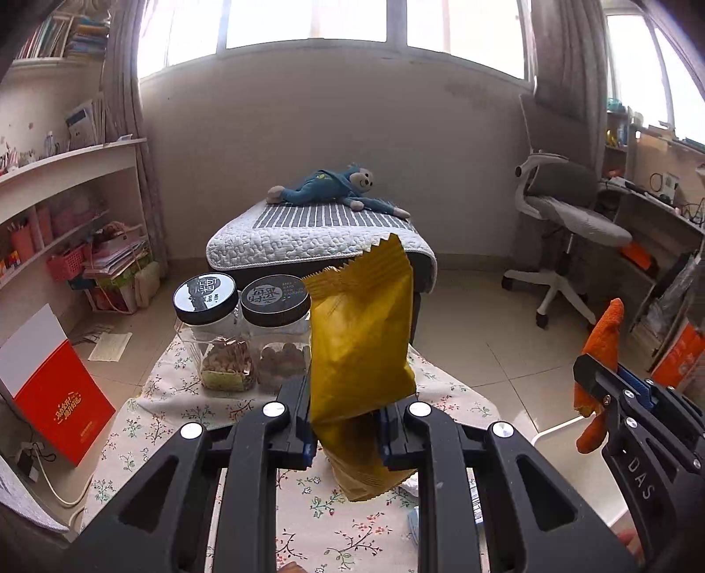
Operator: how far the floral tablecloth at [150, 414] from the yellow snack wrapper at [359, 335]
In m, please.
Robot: 0.437
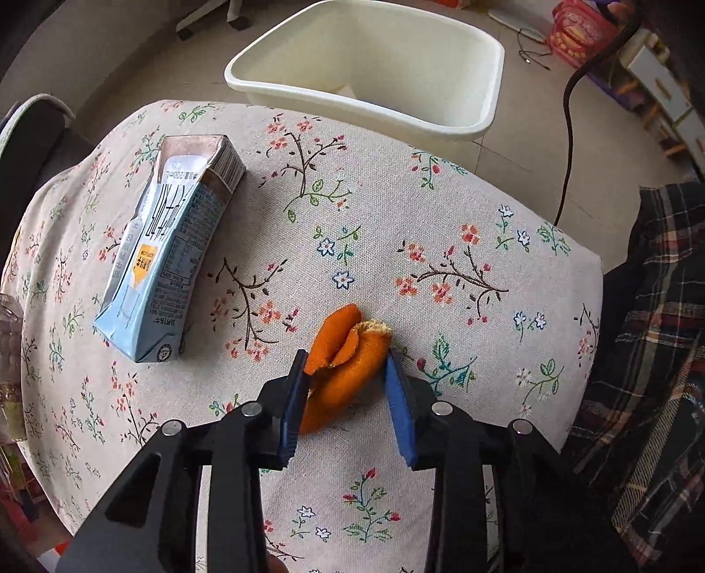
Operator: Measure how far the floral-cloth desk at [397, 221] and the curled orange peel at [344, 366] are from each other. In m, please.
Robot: 0.074
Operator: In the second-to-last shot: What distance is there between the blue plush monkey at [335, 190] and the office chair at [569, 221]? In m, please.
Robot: 0.859
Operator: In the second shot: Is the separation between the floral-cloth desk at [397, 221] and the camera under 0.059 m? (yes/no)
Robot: No.
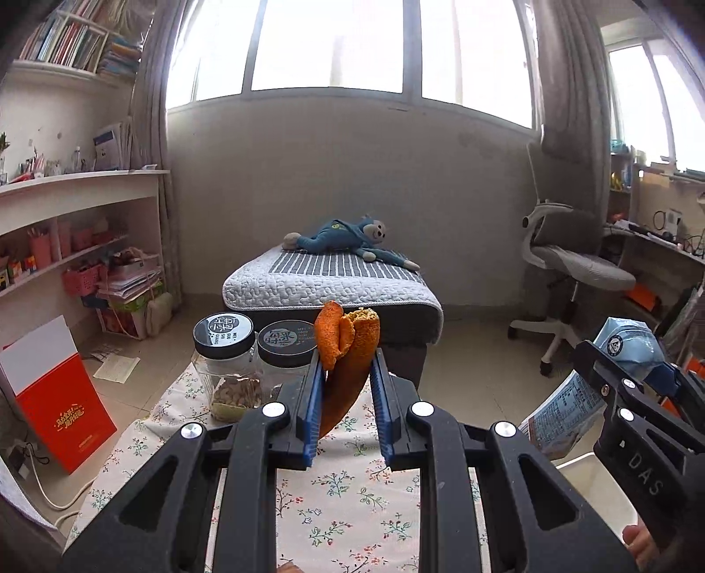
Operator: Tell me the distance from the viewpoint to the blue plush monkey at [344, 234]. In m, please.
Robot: 0.920
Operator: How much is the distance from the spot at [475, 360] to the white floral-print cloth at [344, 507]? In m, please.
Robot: 0.927
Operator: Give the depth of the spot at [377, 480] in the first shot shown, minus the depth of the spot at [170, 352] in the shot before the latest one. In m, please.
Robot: -0.030
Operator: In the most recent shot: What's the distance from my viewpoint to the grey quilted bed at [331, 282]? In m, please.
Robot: 0.668
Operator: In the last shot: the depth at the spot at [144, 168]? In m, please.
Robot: 0.814
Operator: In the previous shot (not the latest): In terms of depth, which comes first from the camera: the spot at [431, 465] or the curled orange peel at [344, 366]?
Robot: spot at [431, 465]
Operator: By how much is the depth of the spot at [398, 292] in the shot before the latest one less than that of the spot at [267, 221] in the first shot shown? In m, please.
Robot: 0.565
